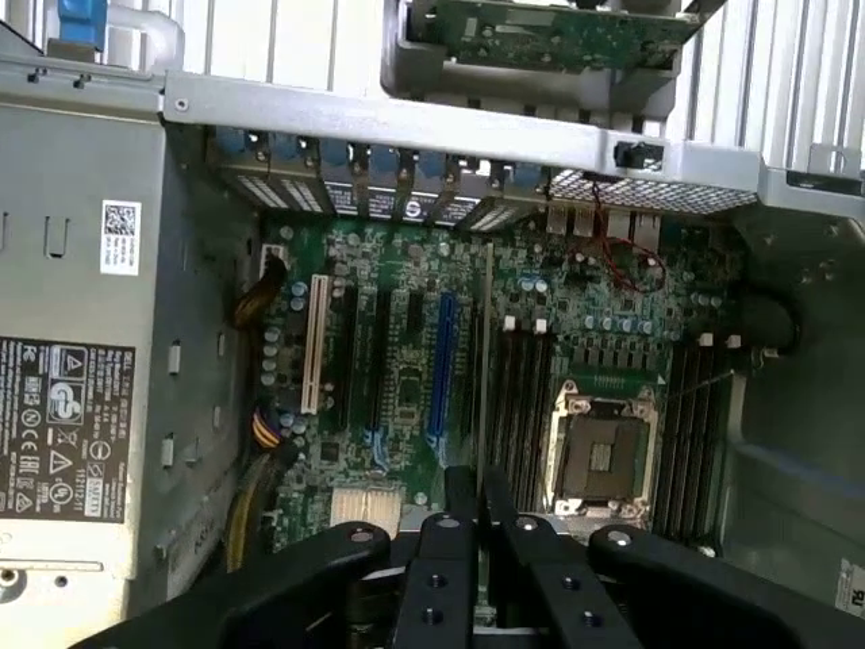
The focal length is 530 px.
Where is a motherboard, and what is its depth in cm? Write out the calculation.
Pixel: (425, 350)
Endpoints: (257, 381), (669, 377)
Span in pixels = √((669 − 257)² + (381 − 377)²) = 412 px
Real span ≈ 27.9 cm
Distance from the camera = focal length × real span / span in pixels = 530 × 27.9 / 412 = 35.9 cm
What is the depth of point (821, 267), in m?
0.30
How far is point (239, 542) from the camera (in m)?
0.27
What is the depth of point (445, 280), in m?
0.35
